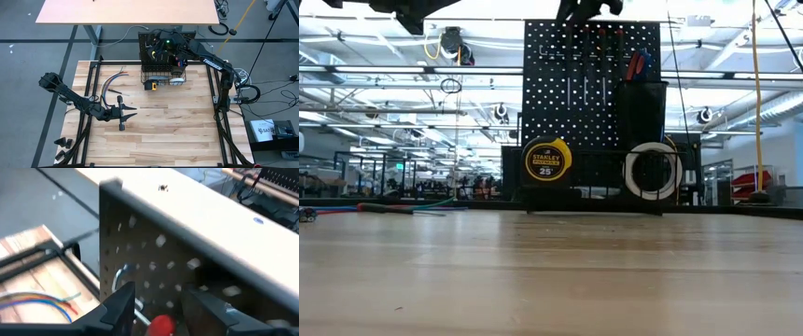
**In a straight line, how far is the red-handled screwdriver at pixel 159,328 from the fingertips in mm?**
24 millimetres in a straight line.

